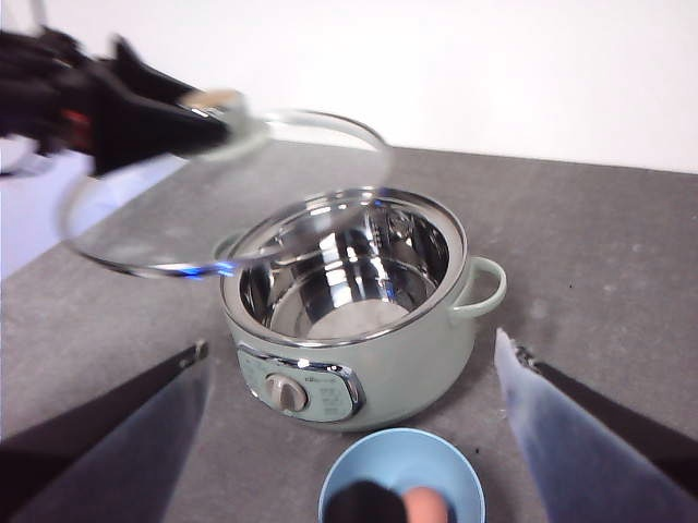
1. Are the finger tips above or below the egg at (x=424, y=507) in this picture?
In the picture, the finger tips are above the egg at (x=424, y=507).
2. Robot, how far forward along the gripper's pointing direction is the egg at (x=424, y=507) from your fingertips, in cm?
The egg at (x=424, y=507): 16.1 cm.
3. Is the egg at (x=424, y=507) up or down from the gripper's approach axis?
Shift down.
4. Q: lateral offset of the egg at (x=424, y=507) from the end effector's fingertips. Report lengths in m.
Close to 0.050 m right.
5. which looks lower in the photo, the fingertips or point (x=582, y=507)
Point (x=582, y=507) is lower in the photo.
